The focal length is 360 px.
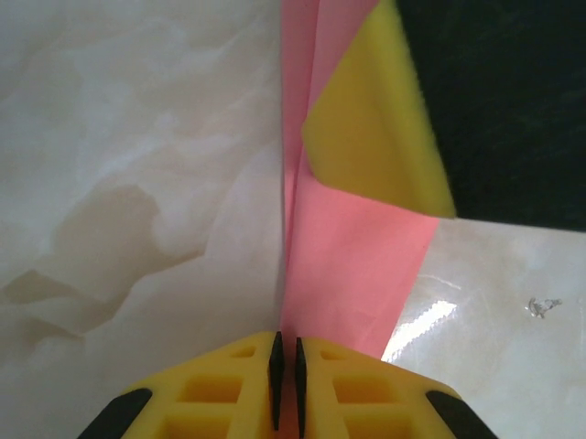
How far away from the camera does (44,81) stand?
0.09 metres

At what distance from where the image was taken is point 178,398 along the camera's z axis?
6.3cm

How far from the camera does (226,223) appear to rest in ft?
0.31

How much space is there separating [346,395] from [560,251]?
91 millimetres

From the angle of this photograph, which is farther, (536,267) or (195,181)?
(536,267)

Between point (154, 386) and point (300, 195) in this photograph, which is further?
point (300, 195)

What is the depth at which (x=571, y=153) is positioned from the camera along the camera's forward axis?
0.04 m

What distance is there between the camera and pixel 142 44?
9.1 centimetres

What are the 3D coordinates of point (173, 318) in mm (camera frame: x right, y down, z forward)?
(-28, 24, 89)

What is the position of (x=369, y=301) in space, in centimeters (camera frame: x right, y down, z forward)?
(2.3, 2.2, 10.0)

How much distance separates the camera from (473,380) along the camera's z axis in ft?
0.35

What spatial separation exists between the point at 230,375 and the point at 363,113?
0.183 ft

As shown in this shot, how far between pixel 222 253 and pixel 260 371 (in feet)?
0.11

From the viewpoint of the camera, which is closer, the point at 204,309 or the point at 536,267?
the point at 204,309

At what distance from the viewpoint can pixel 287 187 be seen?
9.7 centimetres

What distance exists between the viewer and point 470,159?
0.05 meters

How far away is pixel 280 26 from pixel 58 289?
8.9cm

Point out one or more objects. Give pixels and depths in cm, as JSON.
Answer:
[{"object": "thin pink-red paper sheet", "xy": [352, 265], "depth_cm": 9.9}]
